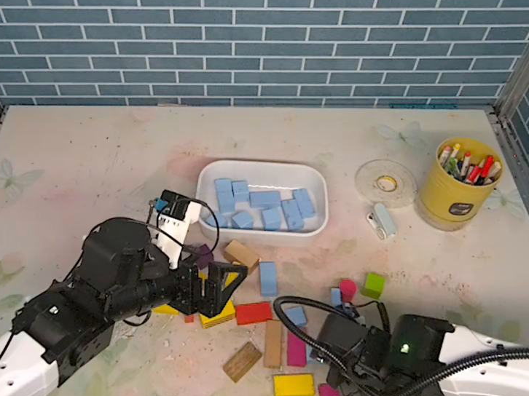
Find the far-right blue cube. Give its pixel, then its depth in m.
(272, 218), 1.029 m
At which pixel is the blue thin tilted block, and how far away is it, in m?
(294, 220), 1.034 m
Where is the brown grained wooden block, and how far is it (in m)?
(241, 362), 0.857 m
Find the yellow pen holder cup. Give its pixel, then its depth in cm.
(463, 173), 99.9 cm
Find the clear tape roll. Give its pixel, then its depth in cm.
(390, 183), 110.0 cm
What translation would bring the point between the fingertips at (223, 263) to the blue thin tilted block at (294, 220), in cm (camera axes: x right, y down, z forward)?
13.3, -2.7, 28.2
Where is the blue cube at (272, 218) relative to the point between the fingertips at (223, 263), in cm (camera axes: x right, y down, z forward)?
9.1, -3.0, 27.7
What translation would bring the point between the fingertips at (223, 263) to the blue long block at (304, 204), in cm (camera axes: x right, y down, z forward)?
15.7, -5.6, 30.6
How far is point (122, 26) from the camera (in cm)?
109.8
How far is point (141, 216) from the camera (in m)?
1.055
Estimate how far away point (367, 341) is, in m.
0.629
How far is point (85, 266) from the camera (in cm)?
57.5
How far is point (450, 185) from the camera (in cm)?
93.0
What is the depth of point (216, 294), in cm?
65.3
